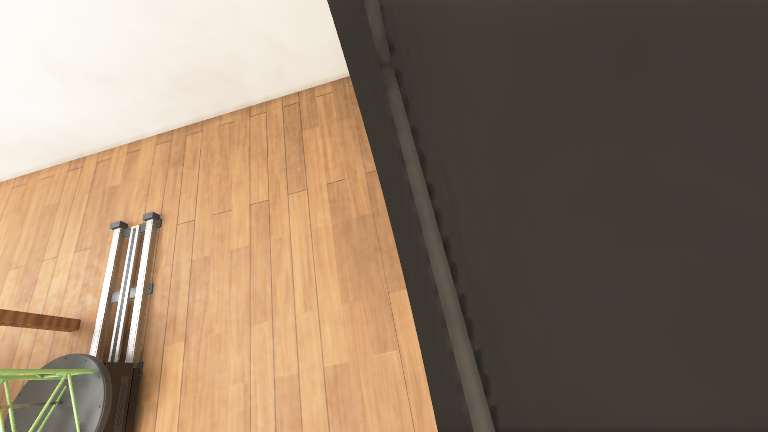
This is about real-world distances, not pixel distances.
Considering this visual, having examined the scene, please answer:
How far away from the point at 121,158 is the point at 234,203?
3.584 feet

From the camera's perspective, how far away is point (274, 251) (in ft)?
5.975

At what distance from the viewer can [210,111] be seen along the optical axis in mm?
2318

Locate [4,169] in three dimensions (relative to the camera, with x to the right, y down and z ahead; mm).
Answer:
(-2778, -340, 2445)

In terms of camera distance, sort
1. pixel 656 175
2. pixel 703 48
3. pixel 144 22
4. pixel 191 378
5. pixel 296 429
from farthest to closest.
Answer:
pixel 144 22 → pixel 191 378 → pixel 296 429 → pixel 656 175 → pixel 703 48

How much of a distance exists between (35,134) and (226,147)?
1280 millimetres

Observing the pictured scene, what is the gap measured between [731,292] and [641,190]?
40mm

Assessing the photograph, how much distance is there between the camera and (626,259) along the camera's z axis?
0.453 feet

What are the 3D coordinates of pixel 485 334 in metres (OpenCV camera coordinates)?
(0.229, 0.267, 0.753)

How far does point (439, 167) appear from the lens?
82.5 cm

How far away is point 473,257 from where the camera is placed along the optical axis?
61.9cm

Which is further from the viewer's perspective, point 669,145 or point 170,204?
point 170,204

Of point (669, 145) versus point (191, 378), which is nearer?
point (669, 145)

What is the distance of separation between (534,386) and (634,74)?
1.220ft

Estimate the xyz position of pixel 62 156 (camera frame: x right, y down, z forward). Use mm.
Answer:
(-2344, -434, 2436)

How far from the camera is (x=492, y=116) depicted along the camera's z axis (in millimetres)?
274

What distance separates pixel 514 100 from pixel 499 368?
23.44 inches

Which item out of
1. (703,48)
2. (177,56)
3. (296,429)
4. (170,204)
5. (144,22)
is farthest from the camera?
(170,204)

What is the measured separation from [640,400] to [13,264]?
3.236 metres

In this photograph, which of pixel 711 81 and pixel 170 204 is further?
pixel 170 204

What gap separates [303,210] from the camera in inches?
74.53

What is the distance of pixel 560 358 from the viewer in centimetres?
25.9

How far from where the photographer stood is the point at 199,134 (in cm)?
232.4
